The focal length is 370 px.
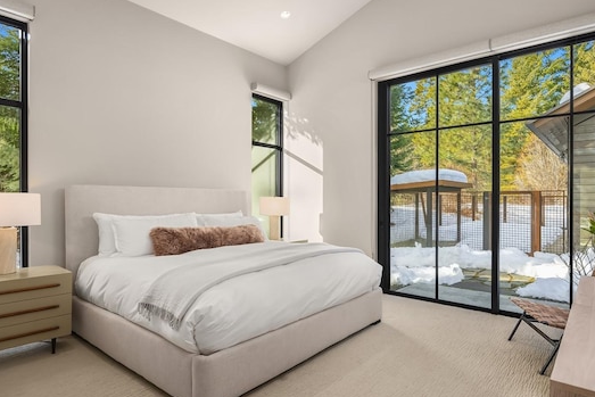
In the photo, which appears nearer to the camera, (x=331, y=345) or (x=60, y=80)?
(x=331, y=345)

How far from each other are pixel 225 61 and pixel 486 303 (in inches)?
160

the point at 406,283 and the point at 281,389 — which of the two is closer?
the point at 281,389

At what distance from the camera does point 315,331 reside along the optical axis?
2.55m

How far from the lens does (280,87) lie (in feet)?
17.5

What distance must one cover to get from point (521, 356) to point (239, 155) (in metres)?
3.69

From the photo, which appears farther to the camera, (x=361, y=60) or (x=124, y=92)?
(x=361, y=60)

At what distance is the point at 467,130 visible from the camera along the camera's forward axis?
3749 millimetres

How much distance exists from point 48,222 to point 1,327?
104cm

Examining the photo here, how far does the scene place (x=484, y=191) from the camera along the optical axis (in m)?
3.62

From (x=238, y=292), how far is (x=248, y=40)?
3617mm

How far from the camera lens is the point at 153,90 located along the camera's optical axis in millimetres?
4042

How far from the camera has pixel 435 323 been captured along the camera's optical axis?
10.7ft

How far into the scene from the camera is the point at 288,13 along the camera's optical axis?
4.31m

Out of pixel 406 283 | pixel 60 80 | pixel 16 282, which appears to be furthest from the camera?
pixel 406 283

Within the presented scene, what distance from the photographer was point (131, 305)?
2395 millimetres

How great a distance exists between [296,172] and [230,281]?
3.24 meters

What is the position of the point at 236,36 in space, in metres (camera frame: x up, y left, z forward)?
(1.97, 0.74, 4.60)

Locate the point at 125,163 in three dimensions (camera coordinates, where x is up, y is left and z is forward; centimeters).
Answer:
(35, 171, 385)

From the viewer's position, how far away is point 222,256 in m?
2.78

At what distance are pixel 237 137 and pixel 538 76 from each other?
11.1 ft

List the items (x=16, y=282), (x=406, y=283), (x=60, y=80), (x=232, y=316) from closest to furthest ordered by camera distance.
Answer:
(x=232, y=316), (x=16, y=282), (x=60, y=80), (x=406, y=283)

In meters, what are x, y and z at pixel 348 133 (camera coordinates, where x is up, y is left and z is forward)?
(0.82, -0.65, 4.66)
